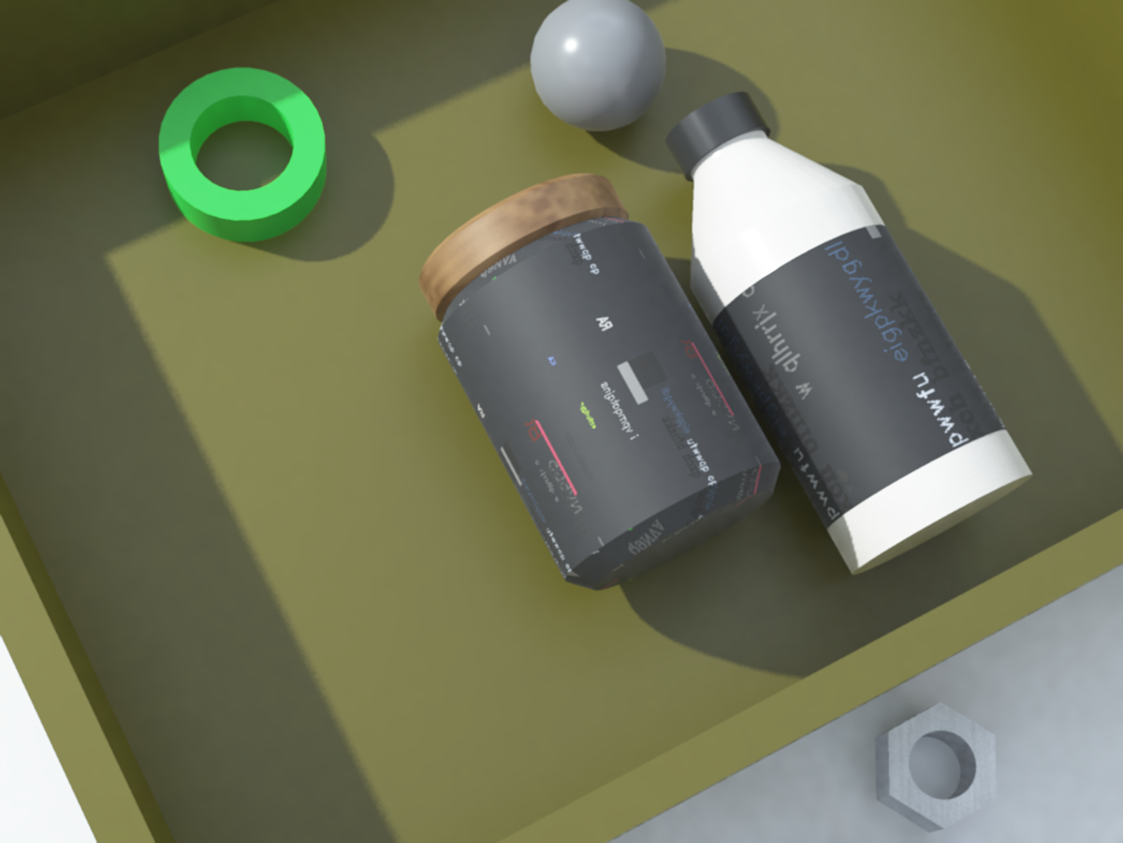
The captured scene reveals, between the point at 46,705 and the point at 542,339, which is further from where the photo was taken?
the point at 542,339

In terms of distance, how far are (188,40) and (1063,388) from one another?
0.992ft

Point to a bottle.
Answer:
(836, 341)

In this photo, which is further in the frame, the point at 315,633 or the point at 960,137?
the point at 960,137

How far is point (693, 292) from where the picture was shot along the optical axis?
0.609 meters

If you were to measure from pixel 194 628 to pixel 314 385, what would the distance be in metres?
0.083

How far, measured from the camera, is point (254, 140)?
0.635 m

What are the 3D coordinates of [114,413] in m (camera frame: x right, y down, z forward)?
(-0.137, -0.002, 0.608)

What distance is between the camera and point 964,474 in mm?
562

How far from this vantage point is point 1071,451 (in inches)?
24.81

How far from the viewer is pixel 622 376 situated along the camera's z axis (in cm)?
55.0

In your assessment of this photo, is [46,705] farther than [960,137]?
No

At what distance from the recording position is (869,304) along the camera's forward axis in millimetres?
573

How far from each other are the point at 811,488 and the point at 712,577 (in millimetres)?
46

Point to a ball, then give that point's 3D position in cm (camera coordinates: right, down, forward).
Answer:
[598, 63], at (1.1, -10.9, 60.8)

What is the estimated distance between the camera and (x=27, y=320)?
24.15 inches

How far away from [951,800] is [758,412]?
13.2 centimetres

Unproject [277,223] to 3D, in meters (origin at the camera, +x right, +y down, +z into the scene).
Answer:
(-0.088, -0.061, 0.618)

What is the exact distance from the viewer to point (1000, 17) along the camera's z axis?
2.196 ft
